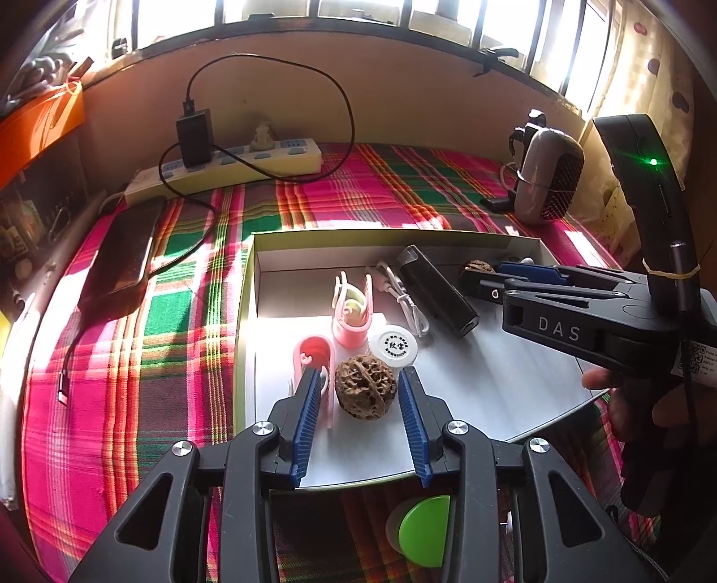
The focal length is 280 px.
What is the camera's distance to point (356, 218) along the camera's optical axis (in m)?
0.247

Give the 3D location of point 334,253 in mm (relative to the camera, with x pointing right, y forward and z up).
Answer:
(-16, 185, 35)

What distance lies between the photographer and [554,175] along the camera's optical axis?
0.233m

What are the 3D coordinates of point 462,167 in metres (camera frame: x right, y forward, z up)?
(0.175, 0.398, 0.230)

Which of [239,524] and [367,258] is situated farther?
[367,258]

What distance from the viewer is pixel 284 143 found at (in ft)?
1.021

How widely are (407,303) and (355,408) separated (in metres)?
0.078

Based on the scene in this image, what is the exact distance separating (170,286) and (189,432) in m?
0.114

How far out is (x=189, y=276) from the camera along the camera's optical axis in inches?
7.23

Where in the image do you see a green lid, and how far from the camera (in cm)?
(425, 528), 7.9 cm

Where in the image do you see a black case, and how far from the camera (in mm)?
[436, 291], 166 mm

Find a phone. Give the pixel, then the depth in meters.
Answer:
[124, 252], 0.178 meters

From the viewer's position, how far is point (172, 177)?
24.5 cm

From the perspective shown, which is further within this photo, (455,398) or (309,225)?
(309,225)

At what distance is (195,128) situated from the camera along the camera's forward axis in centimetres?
22.8

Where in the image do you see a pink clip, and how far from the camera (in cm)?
(352,314), 15.8 cm

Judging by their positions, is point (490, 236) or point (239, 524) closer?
point (239, 524)

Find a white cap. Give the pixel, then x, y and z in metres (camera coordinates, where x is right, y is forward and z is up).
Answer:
[394,347], at (0.019, 0.142, -0.022)

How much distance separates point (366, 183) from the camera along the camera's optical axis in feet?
0.993

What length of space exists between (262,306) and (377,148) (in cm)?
35.0

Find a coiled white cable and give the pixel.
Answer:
[405, 298]

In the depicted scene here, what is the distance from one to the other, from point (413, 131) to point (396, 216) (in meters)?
0.268

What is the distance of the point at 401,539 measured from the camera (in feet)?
0.250
